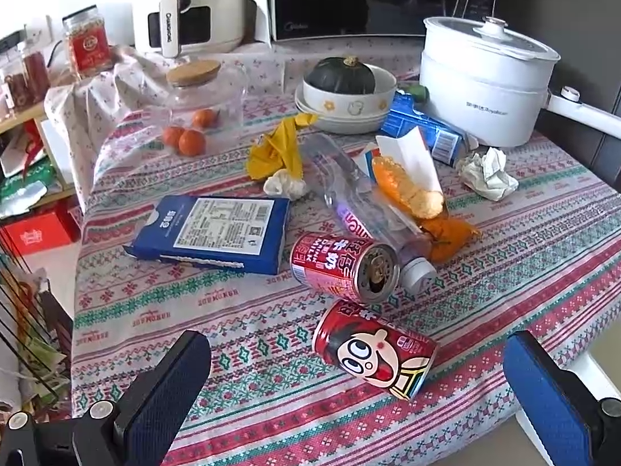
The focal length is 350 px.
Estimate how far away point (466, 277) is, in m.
0.343
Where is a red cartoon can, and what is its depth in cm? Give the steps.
Position in the image: (374, 356)
Edge pixels: (319, 322), (427, 375)
Apparent size = sqrt((427 - 319)^2 + (375 - 322)^2) = 120 px
True size: about 8.5 cm
Depth = focal length * true size / apparent size = 350 * 8.5 / 120 = 24.8 cm
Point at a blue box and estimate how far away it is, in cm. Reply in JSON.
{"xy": [216, 234], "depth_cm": 33.0}
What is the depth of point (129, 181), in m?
0.414
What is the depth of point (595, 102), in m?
0.582
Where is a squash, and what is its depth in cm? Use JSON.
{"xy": [340, 76], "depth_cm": 46.8}
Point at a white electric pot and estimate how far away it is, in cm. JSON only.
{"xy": [484, 82], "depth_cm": 45.0}
